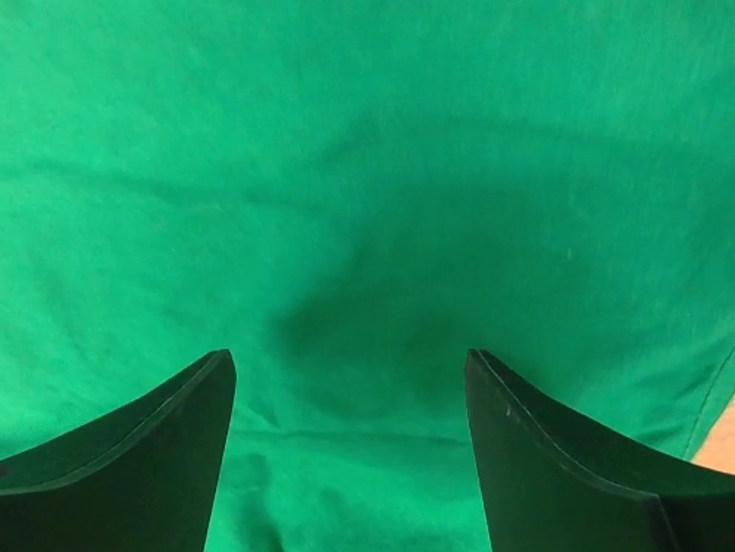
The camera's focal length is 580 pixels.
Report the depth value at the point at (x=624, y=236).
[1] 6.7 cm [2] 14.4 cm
2
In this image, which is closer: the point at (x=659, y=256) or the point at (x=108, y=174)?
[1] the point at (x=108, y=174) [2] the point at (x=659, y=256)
2
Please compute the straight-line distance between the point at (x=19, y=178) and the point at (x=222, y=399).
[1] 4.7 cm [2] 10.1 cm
2
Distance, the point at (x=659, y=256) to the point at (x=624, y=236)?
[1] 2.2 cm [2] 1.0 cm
2
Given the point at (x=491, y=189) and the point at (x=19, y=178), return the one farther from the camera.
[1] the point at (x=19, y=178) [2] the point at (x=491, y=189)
1
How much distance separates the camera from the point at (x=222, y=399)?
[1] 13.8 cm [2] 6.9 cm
1
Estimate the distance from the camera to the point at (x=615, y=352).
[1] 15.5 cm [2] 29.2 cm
1
